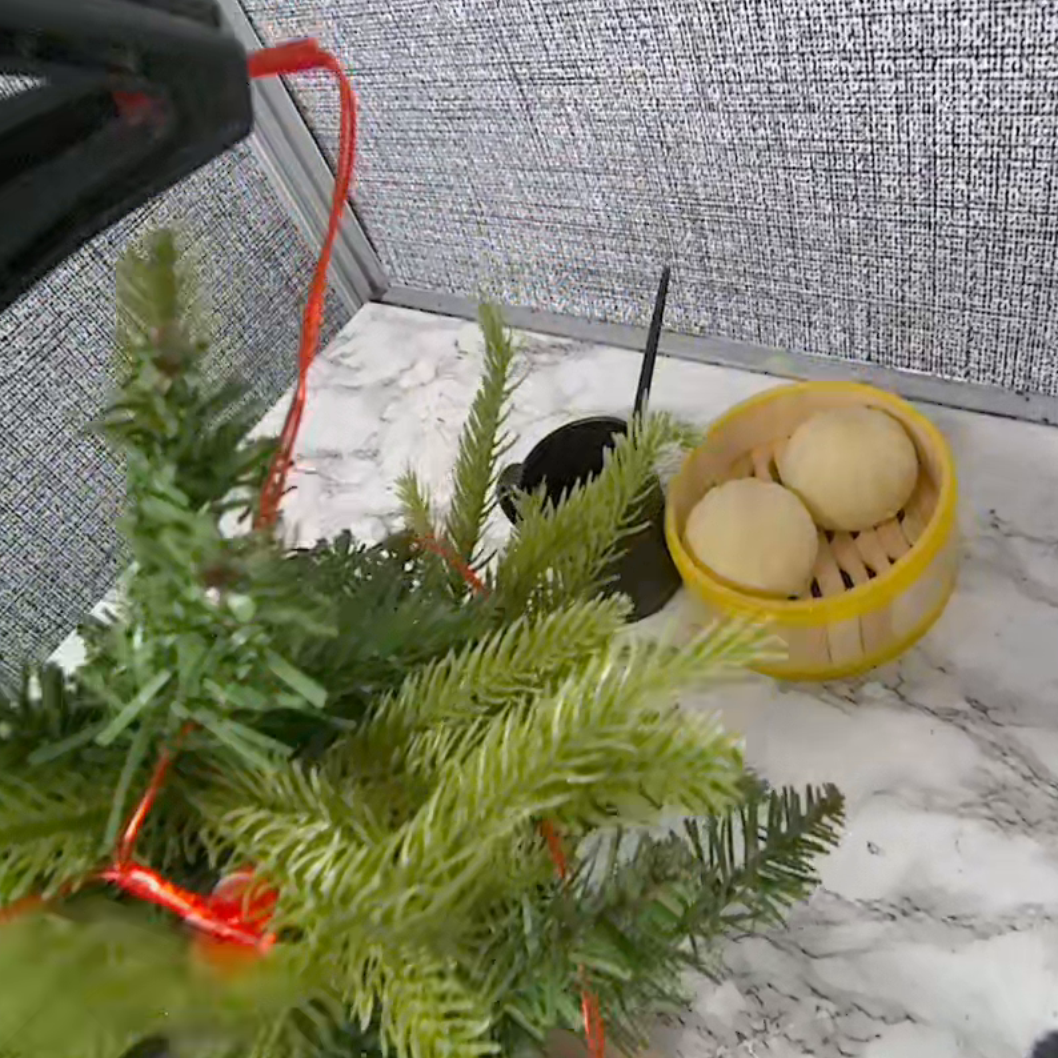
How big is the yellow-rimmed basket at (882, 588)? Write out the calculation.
Real size ≈ 17.2 cm
Edge pixels: (728, 411), (921, 633)
Apparent size = √((921 − 728)² + (633 − 411)²) = 294 px
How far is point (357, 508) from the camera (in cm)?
73.5
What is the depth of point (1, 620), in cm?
78.2
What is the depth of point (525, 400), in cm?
74.4
